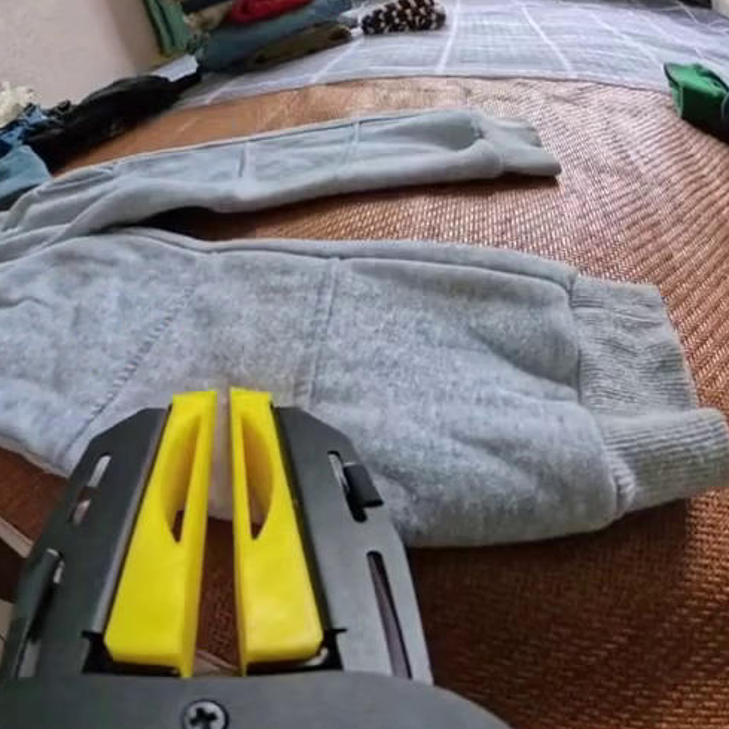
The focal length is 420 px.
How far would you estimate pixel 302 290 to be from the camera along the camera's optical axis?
11.71 inches

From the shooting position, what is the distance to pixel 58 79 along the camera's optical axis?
1.398 m

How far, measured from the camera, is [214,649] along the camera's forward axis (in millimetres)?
167

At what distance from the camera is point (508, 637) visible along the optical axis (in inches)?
6.74

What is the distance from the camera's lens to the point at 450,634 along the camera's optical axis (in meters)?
0.176

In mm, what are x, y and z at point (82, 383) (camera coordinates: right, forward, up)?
(-208, 261, -11)

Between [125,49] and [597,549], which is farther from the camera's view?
[125,49]

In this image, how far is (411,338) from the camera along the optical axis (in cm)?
26.5

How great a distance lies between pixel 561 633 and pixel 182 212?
50.9 cm

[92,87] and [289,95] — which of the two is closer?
[289,95]

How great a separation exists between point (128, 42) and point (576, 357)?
2.827 metres

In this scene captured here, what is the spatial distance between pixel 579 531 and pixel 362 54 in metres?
1.192

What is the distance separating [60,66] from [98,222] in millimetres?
2018

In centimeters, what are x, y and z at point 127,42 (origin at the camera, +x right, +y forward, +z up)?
(-121.2, 176.8, 196.1)

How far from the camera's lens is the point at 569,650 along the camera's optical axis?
16.3 centimetres

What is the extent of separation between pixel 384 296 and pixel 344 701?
0.856ft

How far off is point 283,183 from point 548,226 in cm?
27.2

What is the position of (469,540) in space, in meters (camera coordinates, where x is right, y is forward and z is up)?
(0.055, 0.194, -0.083)

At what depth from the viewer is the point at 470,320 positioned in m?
0.269

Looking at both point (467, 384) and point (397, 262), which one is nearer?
point (467, 384)

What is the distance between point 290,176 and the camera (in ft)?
1.476

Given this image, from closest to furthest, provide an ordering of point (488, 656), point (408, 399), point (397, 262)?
point (488, 656), point (408, 399), point (397, 262)

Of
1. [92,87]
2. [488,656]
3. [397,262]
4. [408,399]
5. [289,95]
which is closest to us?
[488,656]
